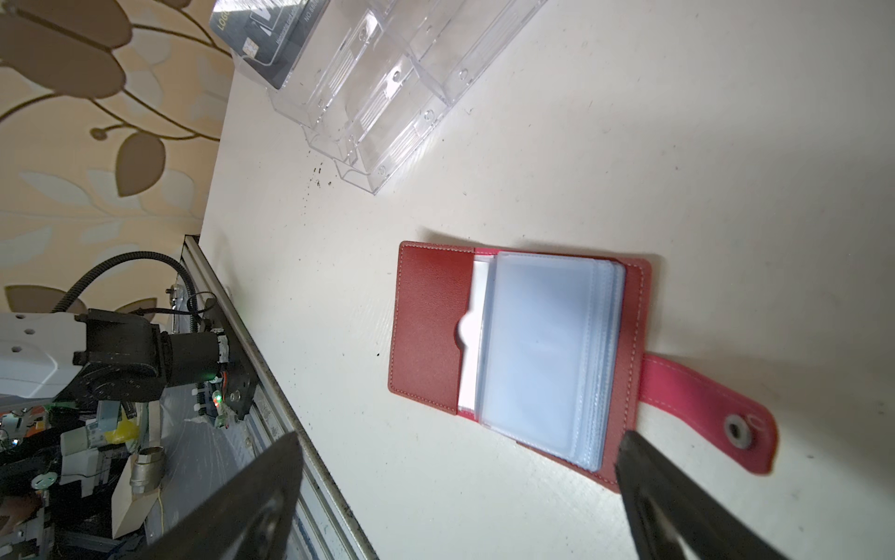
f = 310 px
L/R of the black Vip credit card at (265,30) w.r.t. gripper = left
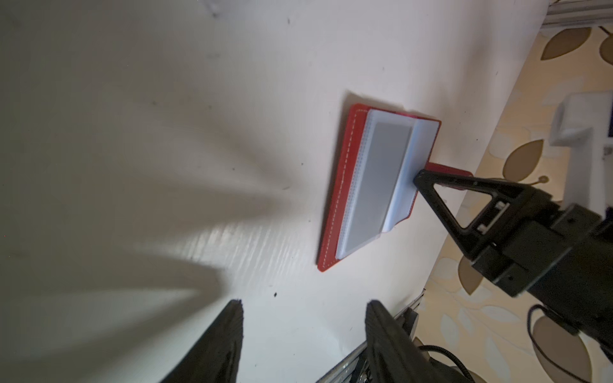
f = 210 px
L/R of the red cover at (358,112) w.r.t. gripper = right
